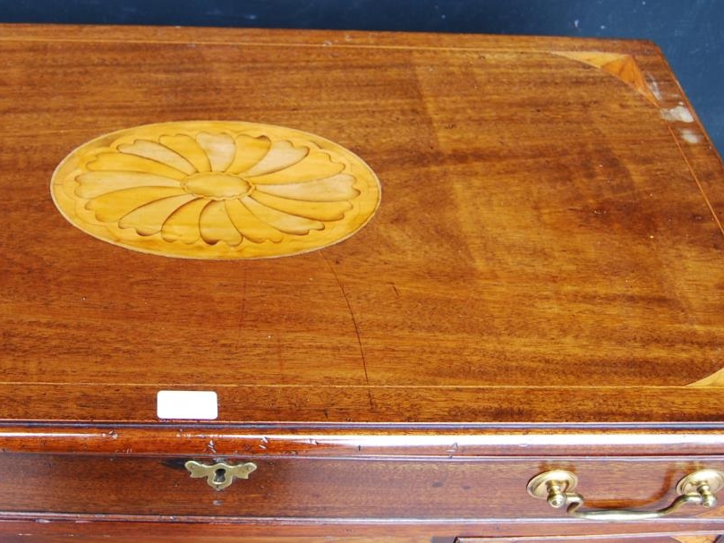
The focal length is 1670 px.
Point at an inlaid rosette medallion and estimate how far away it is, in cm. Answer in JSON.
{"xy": [215, 190], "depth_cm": 111.6}
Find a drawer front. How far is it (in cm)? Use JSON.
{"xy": [199, 497], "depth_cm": 102.4}
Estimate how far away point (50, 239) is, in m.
1.06
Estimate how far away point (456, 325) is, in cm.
101.4
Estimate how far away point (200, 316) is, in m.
1.01
